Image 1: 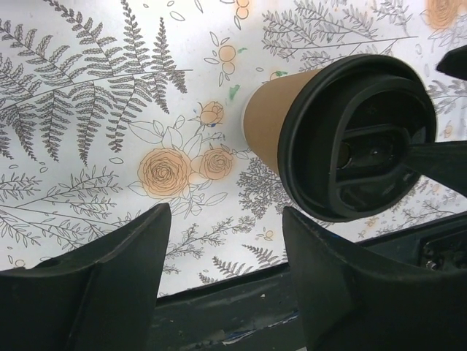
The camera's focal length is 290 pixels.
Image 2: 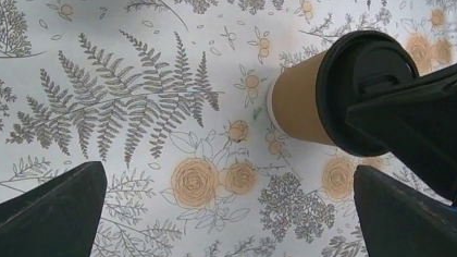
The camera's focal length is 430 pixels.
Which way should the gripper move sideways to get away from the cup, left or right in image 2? left
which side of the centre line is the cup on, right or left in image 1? right
